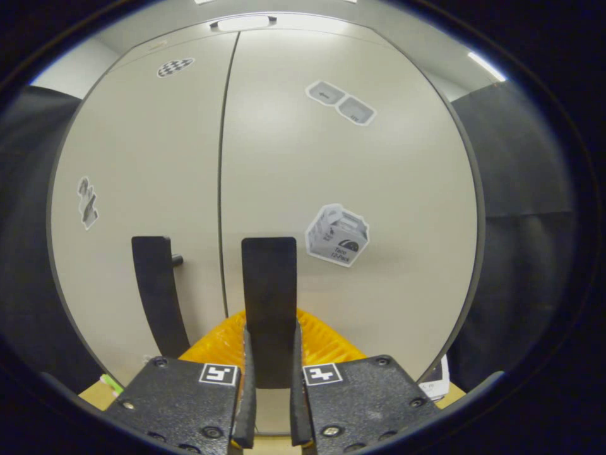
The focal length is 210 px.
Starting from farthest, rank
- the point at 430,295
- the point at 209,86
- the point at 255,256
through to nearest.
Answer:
the point at 430,295
the point at 209,86
the point at 255,256

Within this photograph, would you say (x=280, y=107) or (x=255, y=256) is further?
(x=280, y=107)

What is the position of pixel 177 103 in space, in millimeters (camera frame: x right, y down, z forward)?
(-109, -134, 127)

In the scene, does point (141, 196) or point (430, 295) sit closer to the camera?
point (141, 196)

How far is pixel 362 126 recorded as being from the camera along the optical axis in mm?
148

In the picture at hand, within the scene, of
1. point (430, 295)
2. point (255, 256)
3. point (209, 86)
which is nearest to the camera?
point (255, 256)

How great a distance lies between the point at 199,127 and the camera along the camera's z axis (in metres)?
0.132

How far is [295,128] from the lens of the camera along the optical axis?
0.141 meters

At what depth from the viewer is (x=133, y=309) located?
0.125m

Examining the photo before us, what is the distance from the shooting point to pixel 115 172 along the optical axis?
0.385 ft

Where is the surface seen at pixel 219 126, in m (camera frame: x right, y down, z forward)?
(-0.063, -0.094, 0.135)

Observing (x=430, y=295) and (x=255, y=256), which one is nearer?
(x=255, y=256)

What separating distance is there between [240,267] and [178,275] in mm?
53

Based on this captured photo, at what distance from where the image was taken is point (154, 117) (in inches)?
4.85

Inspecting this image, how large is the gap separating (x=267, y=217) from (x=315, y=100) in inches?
4.82

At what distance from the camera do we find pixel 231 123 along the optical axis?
0.442 ft

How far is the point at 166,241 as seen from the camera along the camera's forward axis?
0.096 m

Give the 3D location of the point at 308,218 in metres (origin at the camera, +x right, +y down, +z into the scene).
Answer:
(0.004, -0.007, 0.144)

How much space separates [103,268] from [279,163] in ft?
0.645

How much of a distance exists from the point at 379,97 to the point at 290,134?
4.31 inches

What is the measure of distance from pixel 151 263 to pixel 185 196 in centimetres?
6.4

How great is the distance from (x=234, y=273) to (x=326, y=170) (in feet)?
0.361

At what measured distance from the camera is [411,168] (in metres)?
0.154
